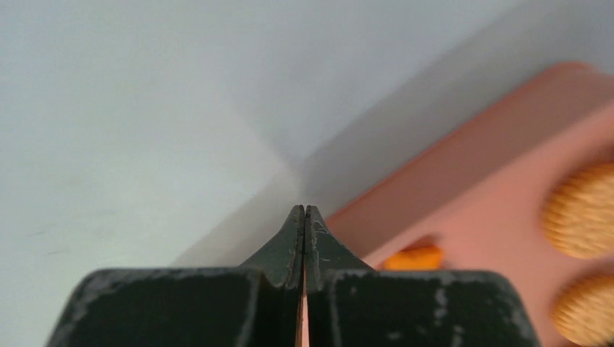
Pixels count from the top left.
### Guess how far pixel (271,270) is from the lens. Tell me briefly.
Looks like 7.5 centimeters.

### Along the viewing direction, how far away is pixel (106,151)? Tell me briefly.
Somewhere near 14.0 centimeters.

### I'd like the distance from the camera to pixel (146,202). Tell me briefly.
Approximately 15.2 centimeters.

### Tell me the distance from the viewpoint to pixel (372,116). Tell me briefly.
Around 14.5 centimeters.

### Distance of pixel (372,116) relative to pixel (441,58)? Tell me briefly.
3.9 centimeters

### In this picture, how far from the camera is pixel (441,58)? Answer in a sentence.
Its depth is about 13.7 centimeters.

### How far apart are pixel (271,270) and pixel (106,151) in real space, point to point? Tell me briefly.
Somewhere around 11.0 centimeters.

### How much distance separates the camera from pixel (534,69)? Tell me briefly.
Looks like 14.3 centimeters.

